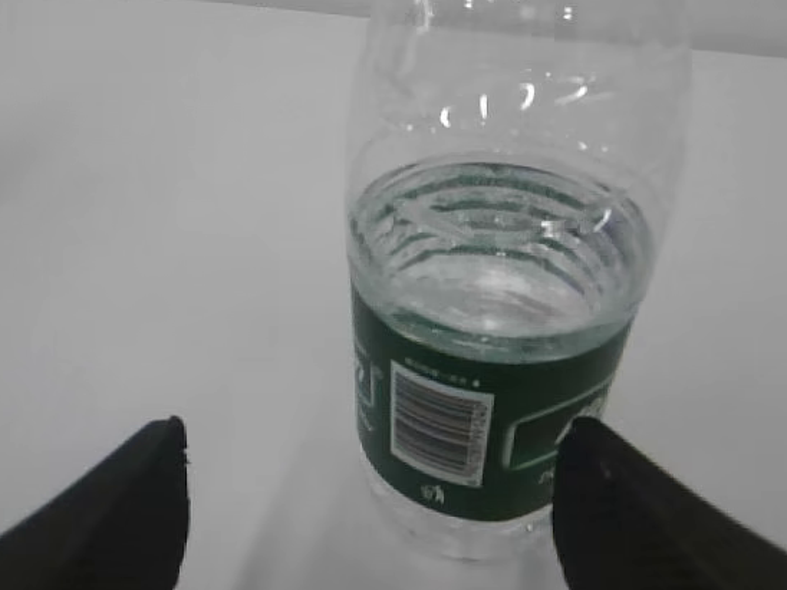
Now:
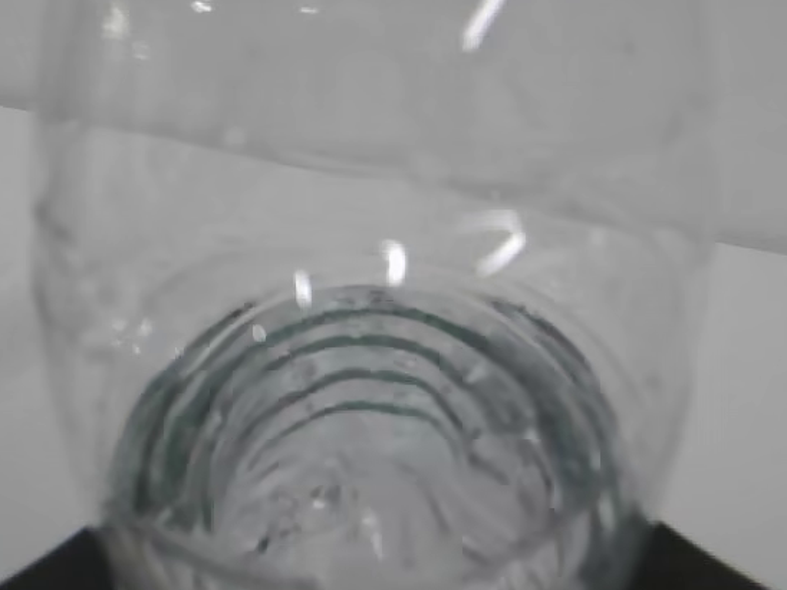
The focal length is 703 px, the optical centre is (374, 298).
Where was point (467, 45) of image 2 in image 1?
out of view
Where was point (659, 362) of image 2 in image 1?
[663, 166]
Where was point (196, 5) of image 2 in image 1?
out of view
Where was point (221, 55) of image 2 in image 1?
out of view
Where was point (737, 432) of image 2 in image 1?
[749, 227]
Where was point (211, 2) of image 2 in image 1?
out of view
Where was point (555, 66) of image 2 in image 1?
out of view
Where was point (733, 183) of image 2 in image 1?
out of view
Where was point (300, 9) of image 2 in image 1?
out of view
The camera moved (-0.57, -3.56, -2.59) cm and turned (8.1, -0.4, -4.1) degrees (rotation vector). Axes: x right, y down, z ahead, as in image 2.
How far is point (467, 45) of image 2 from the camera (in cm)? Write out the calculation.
In image 1: out of view, so can't triangulate
Estimated depth ≈ 37.6 cm
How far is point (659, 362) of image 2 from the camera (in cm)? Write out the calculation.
In image 1: (663, 166)
Lens distortion: small
With the camera's turn undone = (663, 166) rotated by (-8.1, 0.4, 4.1) degrees = (670, 287)
Shift in y = 287 - 362 = -75 px
Pixels from centre = 287 - 298 = -11 px
Depth = (focal length · move down - pixels from centre · move ahead) / shift = (703 · (-3.56) - (-11) · (-2.59)) / (-75) = (-2502.68 - 28.49) / (-75) = -2531.17 / (-75) = 33.7 cm
